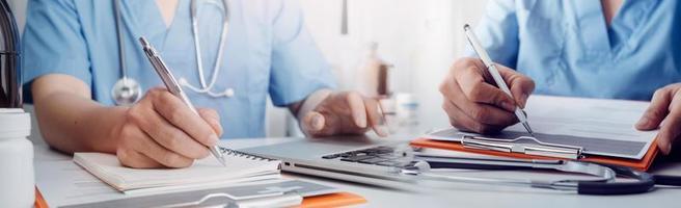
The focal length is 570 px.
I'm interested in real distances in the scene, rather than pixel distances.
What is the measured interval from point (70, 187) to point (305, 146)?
32 cm

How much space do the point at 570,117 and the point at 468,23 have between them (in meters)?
0.20

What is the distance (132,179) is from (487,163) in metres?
0.35

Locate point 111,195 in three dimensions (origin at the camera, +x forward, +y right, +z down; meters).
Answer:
(0.44, -0.18, 0.07)

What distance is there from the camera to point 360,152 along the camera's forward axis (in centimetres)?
66

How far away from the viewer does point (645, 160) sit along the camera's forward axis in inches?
22.2

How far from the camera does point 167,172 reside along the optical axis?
514 mm

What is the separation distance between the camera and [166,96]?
21.0 inches

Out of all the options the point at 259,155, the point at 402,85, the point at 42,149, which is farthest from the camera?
the point at 402,85

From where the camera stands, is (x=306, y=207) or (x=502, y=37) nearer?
(x=306, y=207)

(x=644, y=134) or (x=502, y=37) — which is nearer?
(x=644, y=134)

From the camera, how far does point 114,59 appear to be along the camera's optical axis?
821 millimetres

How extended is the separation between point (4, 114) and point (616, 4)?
73 cm

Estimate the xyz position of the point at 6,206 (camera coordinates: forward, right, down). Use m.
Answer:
(0.39, -0.23, 0.07)

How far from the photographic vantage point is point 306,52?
1068mm

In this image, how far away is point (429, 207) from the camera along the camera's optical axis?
46cm

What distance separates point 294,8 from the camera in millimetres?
1031

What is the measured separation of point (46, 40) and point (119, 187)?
44cm

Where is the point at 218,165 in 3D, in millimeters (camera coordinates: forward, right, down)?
(542, -116, 59)

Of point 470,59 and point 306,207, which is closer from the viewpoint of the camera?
point 306,207

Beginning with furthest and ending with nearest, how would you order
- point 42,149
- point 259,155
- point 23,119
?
point 42,149, point 259,155, point 23,119

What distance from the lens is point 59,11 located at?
795 mm

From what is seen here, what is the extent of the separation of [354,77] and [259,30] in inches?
7.6
